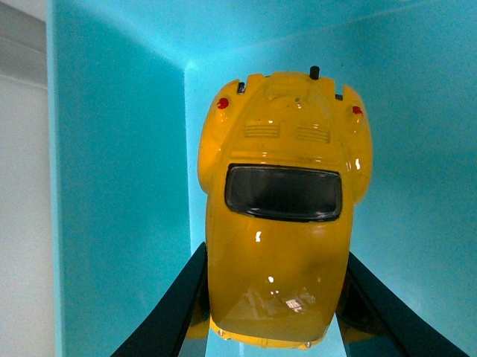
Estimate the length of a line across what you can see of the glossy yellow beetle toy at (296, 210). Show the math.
Real size ≈ 3.5 cm
Endpoints: (206, 210), (353, 210)
Size in the image = 353 - 206 = 147 px
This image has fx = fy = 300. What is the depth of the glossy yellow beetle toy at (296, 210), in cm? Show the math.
Depth = focal length × real size / size in the image = 300 × 3.5 / 147 = 7.1 cm
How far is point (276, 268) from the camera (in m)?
0.07
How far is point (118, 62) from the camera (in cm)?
16.7
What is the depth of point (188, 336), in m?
0.06
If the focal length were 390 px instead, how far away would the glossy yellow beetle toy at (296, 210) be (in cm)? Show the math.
Depth = focal length × real size / size in the image = 390 × 3.5 / 147 = 9.3 cm
